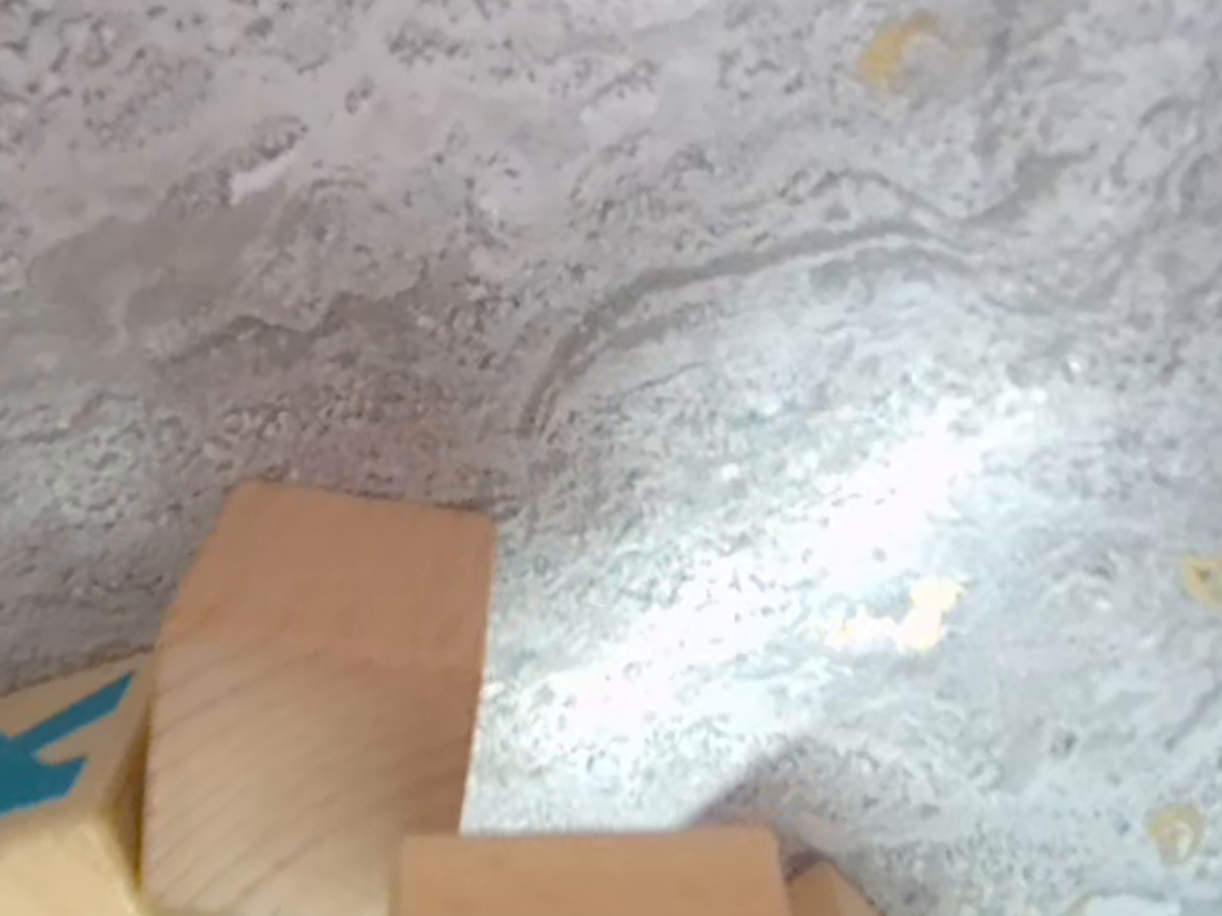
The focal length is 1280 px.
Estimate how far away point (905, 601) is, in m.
0.150
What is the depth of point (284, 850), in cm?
12.3
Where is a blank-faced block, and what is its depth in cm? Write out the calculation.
Location: (320, 707)
Opposite edges: (150, 689), (475, 727)
Span in the image = √((475 - 150)² + (727 - 689)²) = 327 px
Physical span ≈ 3.0 cm
Distance from the camera = focal length · physical span / span in the image = 1280 · 3.0 / 327 = 11.7 cm
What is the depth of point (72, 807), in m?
0.123
